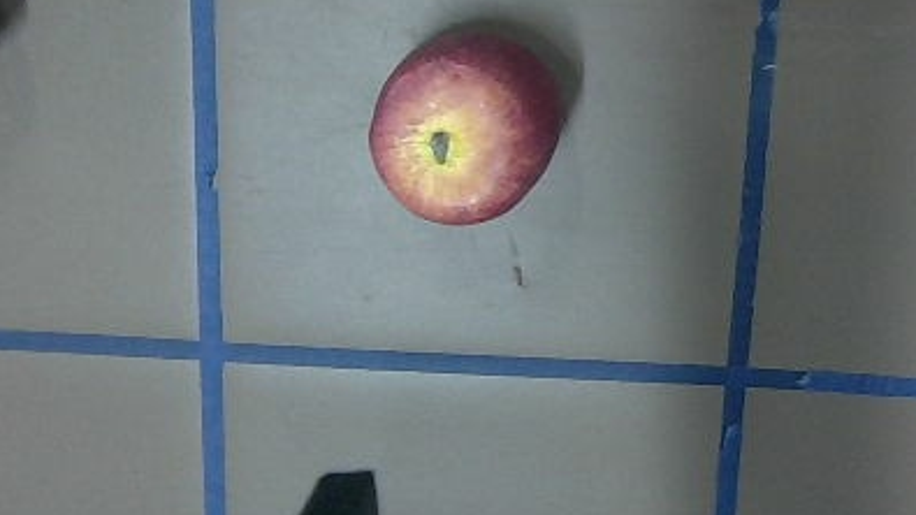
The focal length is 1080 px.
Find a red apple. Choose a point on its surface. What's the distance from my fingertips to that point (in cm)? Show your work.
Where the fingertips would meet: at (699, 489), depth ≈ 16.0 cm
Red apple: at (467, 117), depth ≈ 40.6 cm
Forward = object depth - fingertip depth = 40.6 - 16.0 = 24.6 cm
Right of the fingertips ≈ -6.9 cm
Down from the fingertips ≈ -5.3 cm
Straight-line distance = √(forward² + right² + down²) = √(24.6² + (-6.9)² + (-5.3)²) = 26.1 cm
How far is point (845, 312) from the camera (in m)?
0.489
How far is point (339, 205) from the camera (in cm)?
47.4
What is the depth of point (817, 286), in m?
0.486
